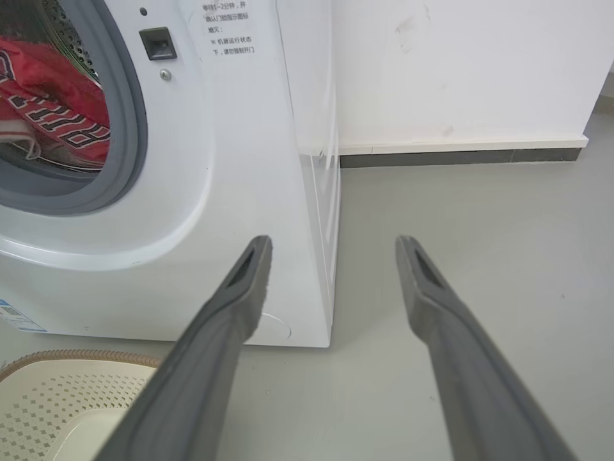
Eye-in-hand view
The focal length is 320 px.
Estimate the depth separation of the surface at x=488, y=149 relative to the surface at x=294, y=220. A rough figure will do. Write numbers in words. Five hundred nineteen millimetres.
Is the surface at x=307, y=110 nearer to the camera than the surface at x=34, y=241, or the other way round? The surface at x=307, y=110.
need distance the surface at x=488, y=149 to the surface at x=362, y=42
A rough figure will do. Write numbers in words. Four hundred fifty-four millimetres.
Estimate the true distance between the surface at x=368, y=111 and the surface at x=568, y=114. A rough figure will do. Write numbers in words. Five hundred twenty millimetres.
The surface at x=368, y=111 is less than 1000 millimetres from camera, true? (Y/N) Y.
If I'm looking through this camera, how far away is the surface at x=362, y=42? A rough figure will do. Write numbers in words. Seven hundred twenty-six millimetres.
